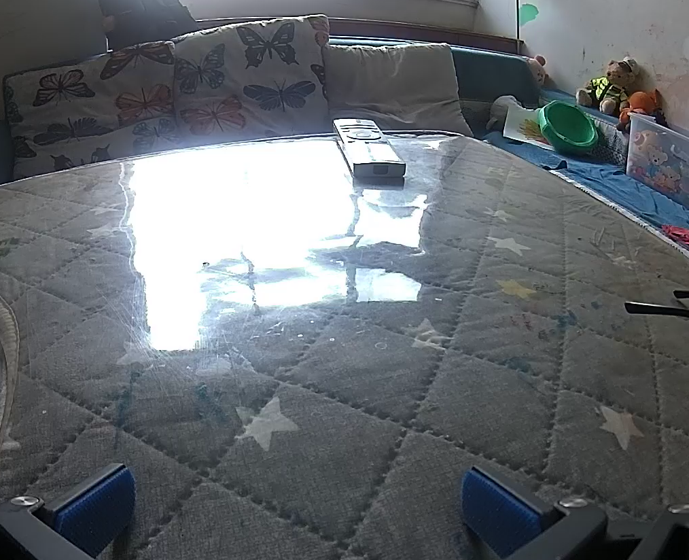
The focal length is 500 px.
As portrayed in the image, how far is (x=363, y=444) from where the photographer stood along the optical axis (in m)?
0.17

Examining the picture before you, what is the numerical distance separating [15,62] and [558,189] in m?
1.82

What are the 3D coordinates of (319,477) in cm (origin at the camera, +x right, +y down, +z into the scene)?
(-0.7, 6.4, 15.4)

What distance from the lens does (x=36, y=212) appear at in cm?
34.6

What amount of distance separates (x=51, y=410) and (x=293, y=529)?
10.8 centimetres

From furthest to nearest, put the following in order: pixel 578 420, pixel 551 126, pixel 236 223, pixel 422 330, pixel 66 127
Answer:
1. pixel 551 126
2. pixel 66 127
3. pixel 236 223
4. pixel 422 330
5. pixel 578 420

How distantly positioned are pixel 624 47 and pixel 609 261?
211.8 centimetres

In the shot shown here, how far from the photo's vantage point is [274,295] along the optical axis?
249 millimetres

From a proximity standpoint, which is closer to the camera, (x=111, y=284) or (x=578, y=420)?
(x=578, y=420)

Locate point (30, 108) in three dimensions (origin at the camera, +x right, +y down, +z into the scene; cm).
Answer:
(-102.0, -61.1, 137.8)

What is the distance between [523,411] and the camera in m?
0.19

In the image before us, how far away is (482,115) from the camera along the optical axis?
2.22 metres

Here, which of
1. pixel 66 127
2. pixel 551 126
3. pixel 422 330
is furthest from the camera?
pixel 551 126

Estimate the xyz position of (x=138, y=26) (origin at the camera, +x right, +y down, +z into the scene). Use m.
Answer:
(-0.692, -0.919, 1.511)

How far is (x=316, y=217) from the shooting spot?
33.9cm

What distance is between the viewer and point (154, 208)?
1.135 ft

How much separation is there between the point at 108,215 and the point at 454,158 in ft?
1.10

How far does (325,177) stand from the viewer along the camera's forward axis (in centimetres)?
41.2

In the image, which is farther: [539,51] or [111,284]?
[539,51]

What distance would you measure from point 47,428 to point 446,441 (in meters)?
0.15

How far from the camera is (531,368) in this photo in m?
0.21

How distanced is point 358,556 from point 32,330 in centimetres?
18.9

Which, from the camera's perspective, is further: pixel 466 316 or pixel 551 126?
pixel 551 126
